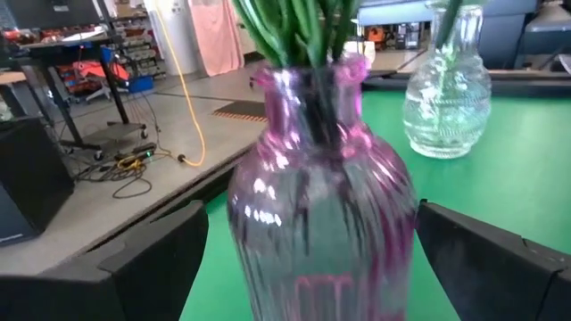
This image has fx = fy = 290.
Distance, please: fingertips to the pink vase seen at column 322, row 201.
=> 34 mm.
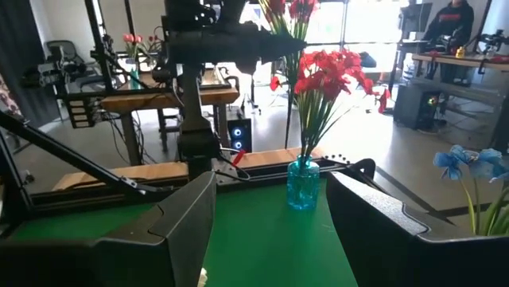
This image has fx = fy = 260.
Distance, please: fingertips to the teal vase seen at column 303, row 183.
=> 405 mm.
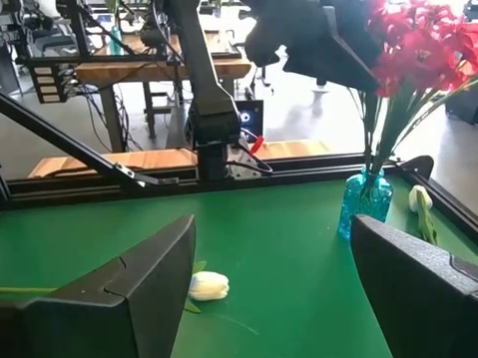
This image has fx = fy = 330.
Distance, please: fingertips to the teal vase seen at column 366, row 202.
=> 370 mm.
